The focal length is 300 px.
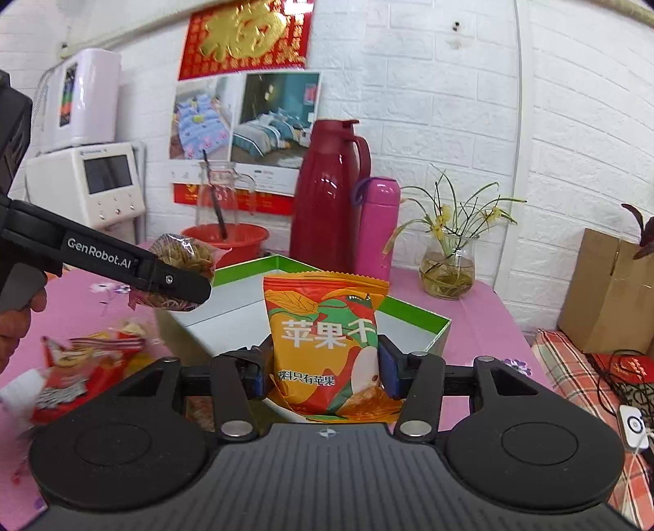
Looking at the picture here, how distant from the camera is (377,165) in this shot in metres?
0.600

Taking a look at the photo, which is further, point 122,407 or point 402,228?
point 402,228

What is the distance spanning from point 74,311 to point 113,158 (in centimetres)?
49.7

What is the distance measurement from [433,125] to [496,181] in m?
0.173

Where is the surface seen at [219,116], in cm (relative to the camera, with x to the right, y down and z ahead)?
(-25.5, -34.8, 62.0)

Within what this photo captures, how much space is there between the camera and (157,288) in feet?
0.437

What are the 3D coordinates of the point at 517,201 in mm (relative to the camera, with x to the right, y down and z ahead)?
(362, -123, 496)

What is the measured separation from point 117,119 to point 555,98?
1191 mm

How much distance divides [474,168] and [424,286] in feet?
0.877

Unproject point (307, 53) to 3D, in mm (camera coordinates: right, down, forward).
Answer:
(-48, -464, 549)

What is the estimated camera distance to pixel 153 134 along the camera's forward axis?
691 millimetres

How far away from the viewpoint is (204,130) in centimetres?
63.8

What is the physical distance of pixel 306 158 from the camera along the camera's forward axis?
0.543m

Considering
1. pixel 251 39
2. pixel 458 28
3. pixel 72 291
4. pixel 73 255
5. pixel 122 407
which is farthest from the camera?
pixel 251 39

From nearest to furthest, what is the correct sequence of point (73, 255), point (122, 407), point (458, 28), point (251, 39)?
point (122, 407), point (73, 255), point (458, 28), point (251, 39)

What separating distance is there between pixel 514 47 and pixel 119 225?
106.3cm

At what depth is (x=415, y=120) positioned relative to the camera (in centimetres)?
55.2

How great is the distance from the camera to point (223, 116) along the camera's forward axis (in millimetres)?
619

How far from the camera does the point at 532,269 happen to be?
576mm

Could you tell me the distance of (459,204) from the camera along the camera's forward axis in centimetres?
58.0

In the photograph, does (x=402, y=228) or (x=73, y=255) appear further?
(x=402, y=228)

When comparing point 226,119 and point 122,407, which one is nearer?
point 122,407

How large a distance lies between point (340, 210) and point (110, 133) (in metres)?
0.694
